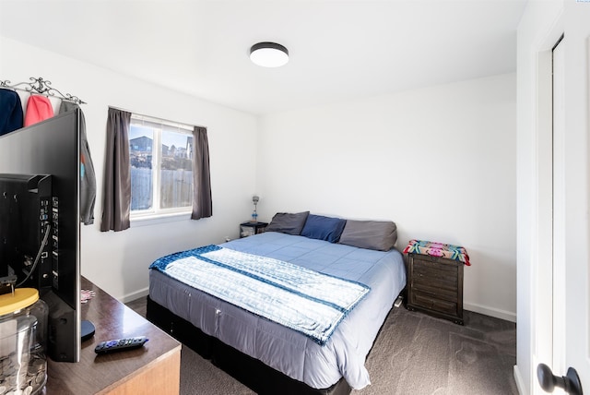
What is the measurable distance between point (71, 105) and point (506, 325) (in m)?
4.72

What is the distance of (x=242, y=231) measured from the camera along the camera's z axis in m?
4.07

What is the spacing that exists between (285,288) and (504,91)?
2.92 metres

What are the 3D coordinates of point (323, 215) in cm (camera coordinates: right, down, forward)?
(43, 27, 375)

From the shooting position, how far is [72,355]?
0.65 metres

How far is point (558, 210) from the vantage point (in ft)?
4.28

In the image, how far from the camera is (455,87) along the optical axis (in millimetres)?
2777

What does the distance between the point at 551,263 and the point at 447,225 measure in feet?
5.04

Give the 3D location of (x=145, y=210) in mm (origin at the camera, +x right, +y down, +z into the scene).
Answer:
(-1873, 167, 3092)

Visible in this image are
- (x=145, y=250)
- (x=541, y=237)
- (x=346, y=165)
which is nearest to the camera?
(x=541, y=237)

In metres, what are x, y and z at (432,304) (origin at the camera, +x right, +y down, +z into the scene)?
(1.44, 1.11, 2.59)

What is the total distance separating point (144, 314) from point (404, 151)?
345 cm

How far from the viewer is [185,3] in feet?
5.29

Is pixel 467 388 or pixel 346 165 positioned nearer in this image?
pixel 467 388

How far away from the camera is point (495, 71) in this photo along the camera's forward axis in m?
2.50

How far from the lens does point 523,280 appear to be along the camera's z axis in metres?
1.60

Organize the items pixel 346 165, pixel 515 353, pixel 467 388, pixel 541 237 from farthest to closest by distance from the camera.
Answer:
pixel 346 165, pixel 515 353, pixel 467 388, pixel 541 237

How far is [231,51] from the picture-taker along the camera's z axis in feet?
7.13

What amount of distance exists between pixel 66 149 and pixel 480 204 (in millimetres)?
3292

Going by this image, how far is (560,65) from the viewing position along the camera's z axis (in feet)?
4.21

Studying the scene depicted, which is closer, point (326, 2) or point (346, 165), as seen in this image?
point (326, 2)

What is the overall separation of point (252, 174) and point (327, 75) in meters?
2.29
